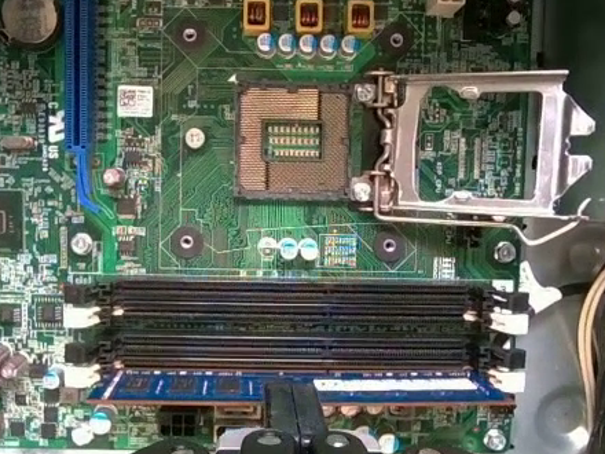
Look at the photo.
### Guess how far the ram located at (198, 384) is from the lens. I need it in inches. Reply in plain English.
Along the camera's viewing axis, the ram located at (198, 384) is 7.2 in out.

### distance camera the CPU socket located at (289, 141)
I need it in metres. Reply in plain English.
The camera sees the CPU socket located at (289, 141) at a depth of 0.200 m.

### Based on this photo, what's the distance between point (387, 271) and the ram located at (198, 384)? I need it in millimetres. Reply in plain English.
The distance from point (387, 271) to the ram located at (198, 384) is 80 mm.

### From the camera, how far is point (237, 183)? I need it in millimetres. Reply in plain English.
Relative to the camera, point (237, 183) sits at a depth of 197 mm.

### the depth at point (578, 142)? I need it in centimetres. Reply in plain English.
Along the camera's viewing axis, point (578, 142) is 18.4 cm out.

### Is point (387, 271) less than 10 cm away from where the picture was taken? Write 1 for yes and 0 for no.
0

